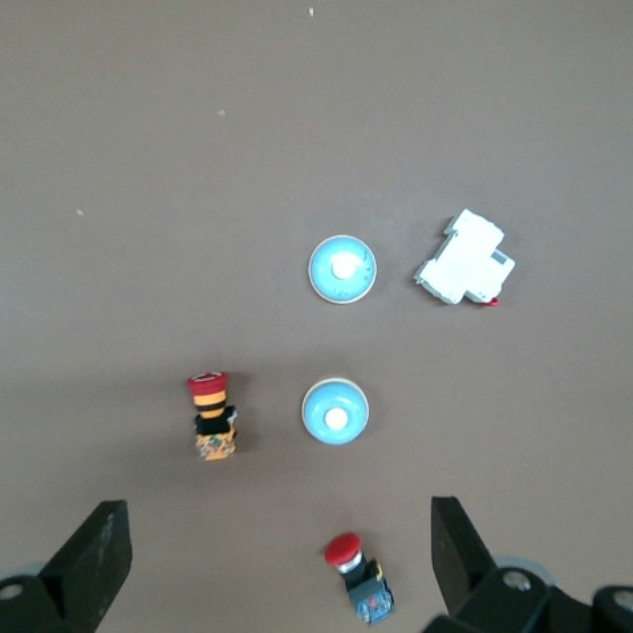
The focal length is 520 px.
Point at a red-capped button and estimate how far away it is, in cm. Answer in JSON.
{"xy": [344, 547], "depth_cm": 48.7}
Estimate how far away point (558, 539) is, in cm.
50.5
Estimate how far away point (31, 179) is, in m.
0.49
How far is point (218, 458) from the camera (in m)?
0.48
